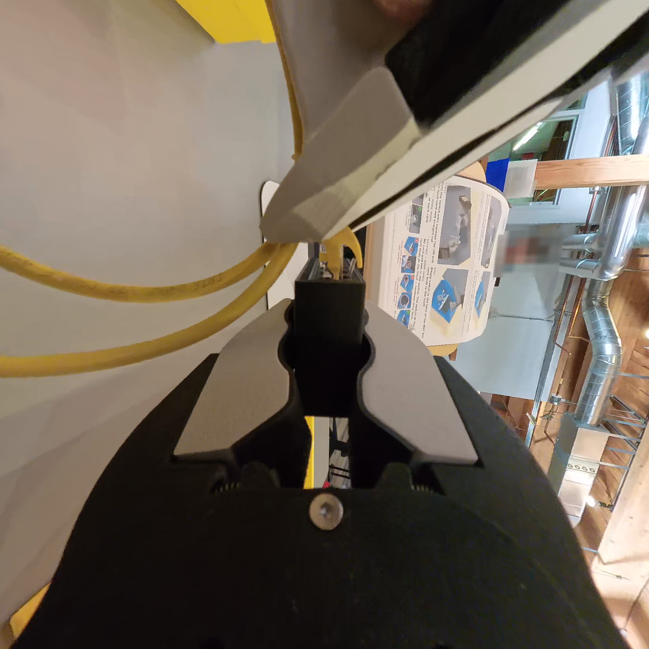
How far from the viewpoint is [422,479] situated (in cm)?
6.3

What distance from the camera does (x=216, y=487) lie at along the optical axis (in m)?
0.058

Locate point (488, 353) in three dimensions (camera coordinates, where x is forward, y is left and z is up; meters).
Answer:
(4.482, -2.701, -0.470)

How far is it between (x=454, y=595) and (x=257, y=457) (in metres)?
0.045

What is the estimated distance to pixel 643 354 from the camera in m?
3.153

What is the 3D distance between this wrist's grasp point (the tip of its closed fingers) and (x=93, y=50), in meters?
0.243

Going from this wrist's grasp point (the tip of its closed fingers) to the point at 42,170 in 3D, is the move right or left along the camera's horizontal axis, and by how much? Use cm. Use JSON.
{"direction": "left", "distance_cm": 17.5}

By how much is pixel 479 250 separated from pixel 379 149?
20.93 inches

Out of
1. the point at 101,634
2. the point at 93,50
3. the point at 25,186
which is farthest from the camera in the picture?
the point at 93,50

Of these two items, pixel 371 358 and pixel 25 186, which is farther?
pixel 25 186

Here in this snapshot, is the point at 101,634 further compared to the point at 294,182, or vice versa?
the point at 294,182

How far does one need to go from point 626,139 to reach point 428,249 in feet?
12.345

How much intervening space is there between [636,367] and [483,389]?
6.044 ft

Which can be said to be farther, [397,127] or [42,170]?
[42,170]

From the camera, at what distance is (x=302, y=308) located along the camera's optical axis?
91 mm

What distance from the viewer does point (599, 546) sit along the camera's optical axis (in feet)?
9.516

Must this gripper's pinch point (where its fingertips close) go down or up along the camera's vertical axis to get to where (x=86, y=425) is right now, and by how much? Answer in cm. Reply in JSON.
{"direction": "down", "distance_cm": 8.6}

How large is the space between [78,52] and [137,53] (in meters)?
0.050

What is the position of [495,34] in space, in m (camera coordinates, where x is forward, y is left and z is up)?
(0.039, -0.025, 0.042)

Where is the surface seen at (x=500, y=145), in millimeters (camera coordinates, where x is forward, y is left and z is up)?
(94, -61, 62)

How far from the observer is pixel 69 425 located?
0.640 ft

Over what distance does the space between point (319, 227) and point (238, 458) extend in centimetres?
6.3

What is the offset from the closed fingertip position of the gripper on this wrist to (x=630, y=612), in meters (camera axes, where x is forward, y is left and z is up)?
(2.789, -3.293, -3.114)

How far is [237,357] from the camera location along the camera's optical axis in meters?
0.089

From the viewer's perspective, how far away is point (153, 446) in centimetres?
6.3

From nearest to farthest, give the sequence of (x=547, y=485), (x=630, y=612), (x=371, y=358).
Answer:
(x=547, y=485) < (x=371, y=358) < (x=630, y=612)

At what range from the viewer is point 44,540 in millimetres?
188
